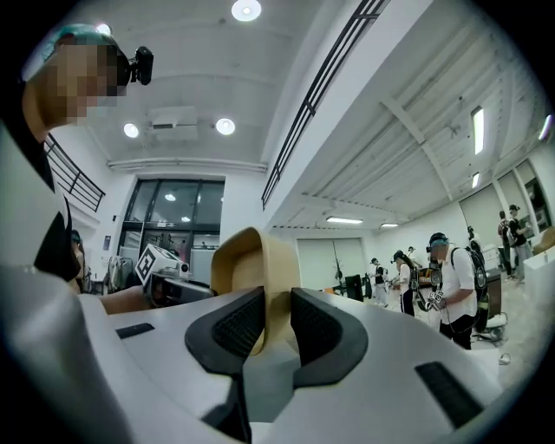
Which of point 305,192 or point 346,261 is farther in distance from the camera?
point 346,261

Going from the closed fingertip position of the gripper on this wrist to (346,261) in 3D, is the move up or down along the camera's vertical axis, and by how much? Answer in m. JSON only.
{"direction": "down", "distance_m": 1.415}

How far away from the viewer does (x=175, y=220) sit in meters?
3.620

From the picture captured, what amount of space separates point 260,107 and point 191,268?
16.571ft

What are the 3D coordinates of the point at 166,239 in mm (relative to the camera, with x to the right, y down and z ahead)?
(-3466, 471, 3333)

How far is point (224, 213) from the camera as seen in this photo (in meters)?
3.958

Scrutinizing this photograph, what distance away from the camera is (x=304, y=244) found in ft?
14.942

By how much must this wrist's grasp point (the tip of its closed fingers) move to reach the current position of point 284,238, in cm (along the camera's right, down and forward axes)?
(22.6, 39.5, 420.8)

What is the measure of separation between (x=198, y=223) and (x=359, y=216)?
196.52 inches

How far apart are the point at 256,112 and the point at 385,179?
3762 mm

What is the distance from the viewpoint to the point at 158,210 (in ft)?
11.549

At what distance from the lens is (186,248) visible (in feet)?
11.437

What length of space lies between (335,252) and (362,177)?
3489 millimetres

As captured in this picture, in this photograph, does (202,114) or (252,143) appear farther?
(252,143)

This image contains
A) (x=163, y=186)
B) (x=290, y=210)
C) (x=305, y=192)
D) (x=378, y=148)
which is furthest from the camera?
(x=163, y=186)

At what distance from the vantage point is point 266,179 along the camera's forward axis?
15.317 feet

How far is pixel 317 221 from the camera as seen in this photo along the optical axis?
3982 millimetres

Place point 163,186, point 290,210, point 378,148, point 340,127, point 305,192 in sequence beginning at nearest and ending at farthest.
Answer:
point 340,127, point 378,148, point 305,192, point 290,210, point 163,186

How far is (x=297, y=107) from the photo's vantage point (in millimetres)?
2294

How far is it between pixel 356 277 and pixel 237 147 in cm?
623.4

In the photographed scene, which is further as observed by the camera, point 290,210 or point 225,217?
point 225,217

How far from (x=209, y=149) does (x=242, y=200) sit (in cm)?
221.3

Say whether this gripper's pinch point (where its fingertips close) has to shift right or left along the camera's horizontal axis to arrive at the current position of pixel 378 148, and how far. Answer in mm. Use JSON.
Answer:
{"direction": "right", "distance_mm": 1366}

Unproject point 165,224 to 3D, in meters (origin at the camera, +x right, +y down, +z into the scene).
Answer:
(-3.570, -0.012, 3.408)

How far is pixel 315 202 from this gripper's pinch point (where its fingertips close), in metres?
2.595

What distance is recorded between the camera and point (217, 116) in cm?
304.5

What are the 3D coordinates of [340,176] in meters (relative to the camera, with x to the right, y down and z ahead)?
(1.013, -0.785, 1.961)
